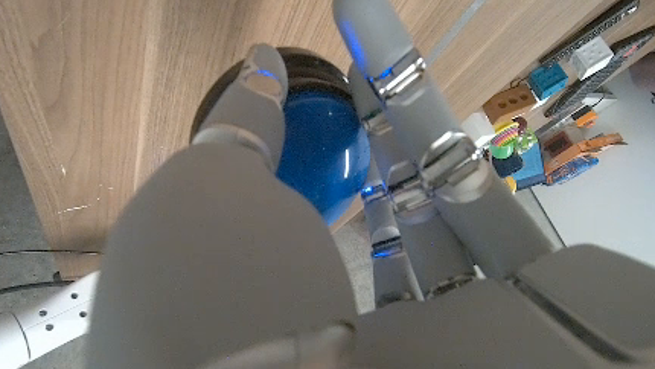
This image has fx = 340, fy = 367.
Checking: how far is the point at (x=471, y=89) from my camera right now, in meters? That's 0.621 meters.
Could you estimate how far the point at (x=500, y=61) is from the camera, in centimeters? It's roughly 58.1 centimeters from the lens.
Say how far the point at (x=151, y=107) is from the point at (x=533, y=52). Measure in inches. 23.6 inches or so.
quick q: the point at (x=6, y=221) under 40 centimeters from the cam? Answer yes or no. No
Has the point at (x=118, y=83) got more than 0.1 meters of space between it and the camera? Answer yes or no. Yes
